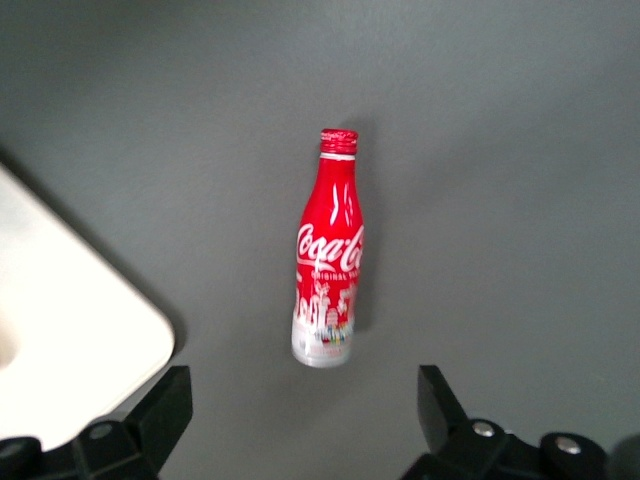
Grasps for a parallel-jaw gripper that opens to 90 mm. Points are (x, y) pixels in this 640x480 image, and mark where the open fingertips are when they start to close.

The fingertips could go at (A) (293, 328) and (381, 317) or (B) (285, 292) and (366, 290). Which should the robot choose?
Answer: B

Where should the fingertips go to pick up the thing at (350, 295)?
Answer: [[285, 241], [374, 248]]

